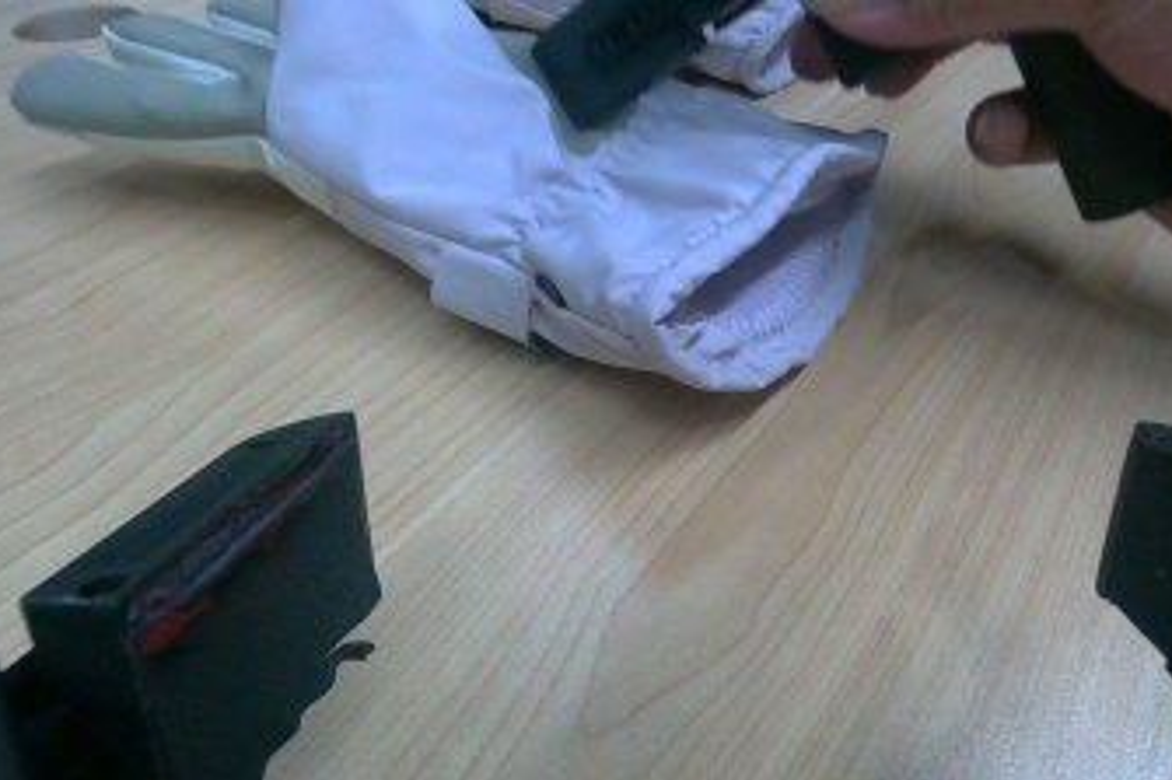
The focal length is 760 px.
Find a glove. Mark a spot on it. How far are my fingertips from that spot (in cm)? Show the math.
Where the fingertips would meet: pixel (729, 470), depth ≈ 11.4 cm
Glove: pixel (645, 243), depth ≈ 16.0 cm
Ahead = object depth − fingertip depth = 16.0 − 11.4 = 4.6 cm
Right of the fingertips ≈ -1.4 cm
Down from the fingertips ≈ -4.5 cm
Straight-line distance = √(ahead² + right² + down²) = √(4.6² + (-1.4)² + (-4.5)²) = 6.6 cm
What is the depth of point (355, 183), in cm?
18.4
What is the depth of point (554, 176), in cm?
17.8
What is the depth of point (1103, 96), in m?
0.17
